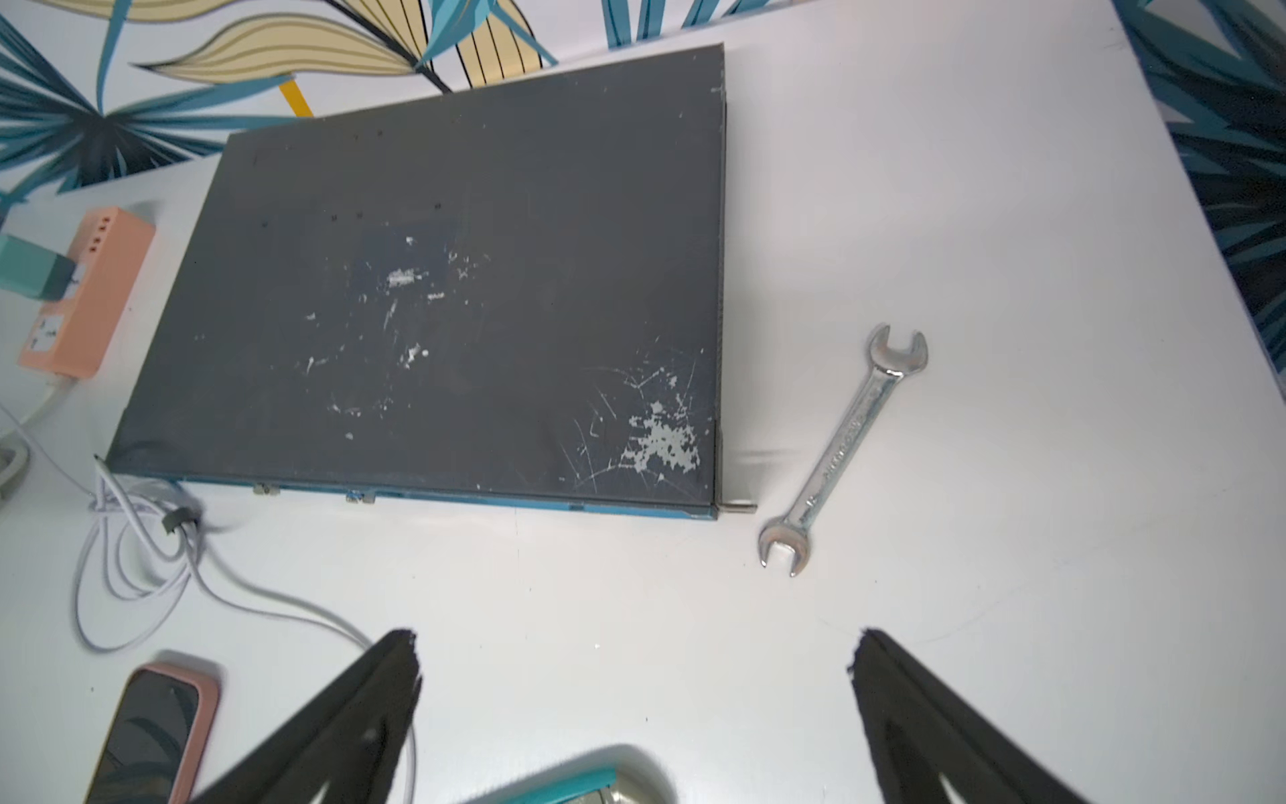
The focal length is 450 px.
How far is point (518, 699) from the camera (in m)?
0.260
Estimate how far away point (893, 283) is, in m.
0.275
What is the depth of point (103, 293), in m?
0.433
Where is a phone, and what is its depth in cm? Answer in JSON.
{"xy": [158, 732], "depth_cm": 29.6}
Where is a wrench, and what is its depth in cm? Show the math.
Pixel: (895, 364)
Opposite edges: (787, 547), (898, 350)
Size in the image = √((898 − 787)² + (547 − 350)²) = 226 px
Physical size ≈ 12.2 cm
Distance from the camera = focal length × physical size ÷ size in the image = 450 × 12.2 ÷ 226 = 24.3 cm
